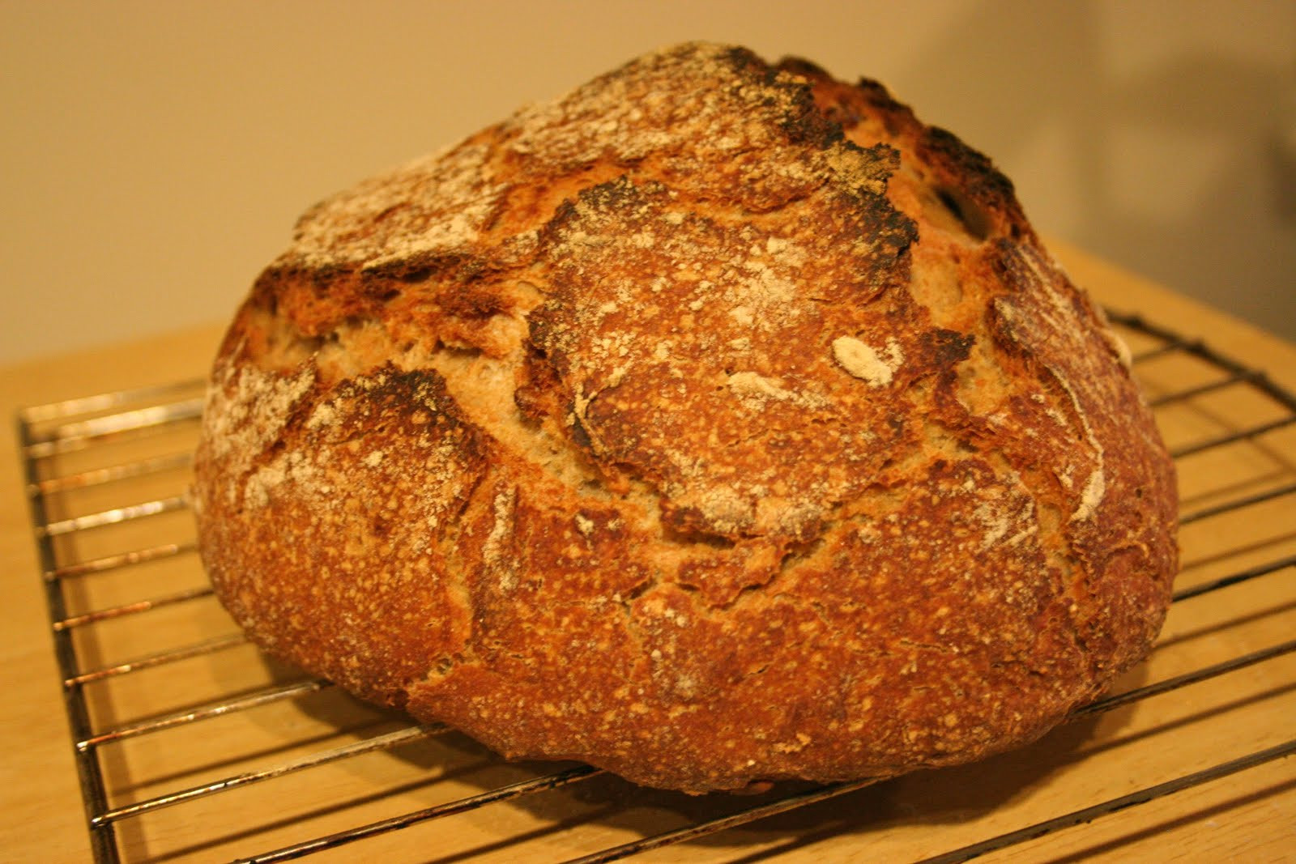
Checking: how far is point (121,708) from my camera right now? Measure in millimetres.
around 494mm
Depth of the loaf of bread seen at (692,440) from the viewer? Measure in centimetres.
around 40.5cm
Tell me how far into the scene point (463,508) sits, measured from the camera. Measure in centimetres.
around 42.1cm
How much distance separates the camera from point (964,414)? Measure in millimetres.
around 414mm
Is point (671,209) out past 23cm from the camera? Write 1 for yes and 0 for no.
1
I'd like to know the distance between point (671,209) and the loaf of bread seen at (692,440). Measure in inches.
around 2.5in
